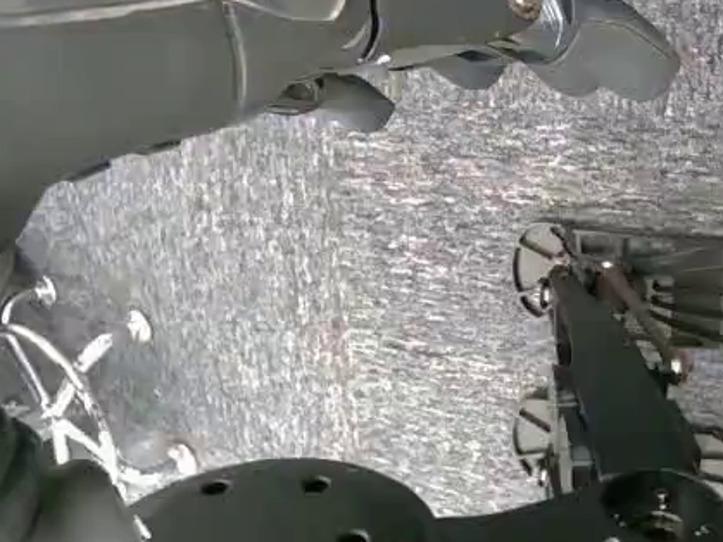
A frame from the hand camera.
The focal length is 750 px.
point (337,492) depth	21 centimeters
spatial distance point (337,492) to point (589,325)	23 centimeters
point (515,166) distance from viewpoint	52 centimeters
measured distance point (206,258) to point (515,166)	35 centimeters
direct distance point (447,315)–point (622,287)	17 centimeters
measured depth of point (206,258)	75 centimeters
